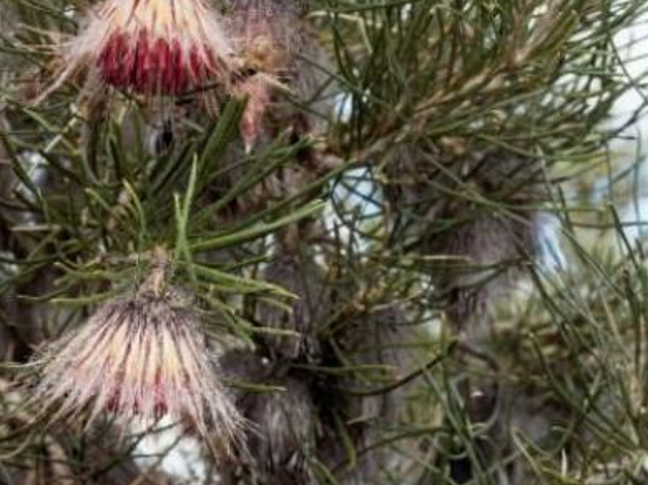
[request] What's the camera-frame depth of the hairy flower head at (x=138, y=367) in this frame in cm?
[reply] 61.2
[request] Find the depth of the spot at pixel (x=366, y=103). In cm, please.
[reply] 76.4
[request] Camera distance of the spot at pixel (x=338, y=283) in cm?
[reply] 77.1
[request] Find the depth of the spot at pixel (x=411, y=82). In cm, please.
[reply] 74.7
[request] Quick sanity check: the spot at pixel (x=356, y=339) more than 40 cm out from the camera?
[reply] yes
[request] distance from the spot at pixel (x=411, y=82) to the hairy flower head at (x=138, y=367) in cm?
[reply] 17.7
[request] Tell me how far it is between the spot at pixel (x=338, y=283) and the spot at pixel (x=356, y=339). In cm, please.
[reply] 4.1
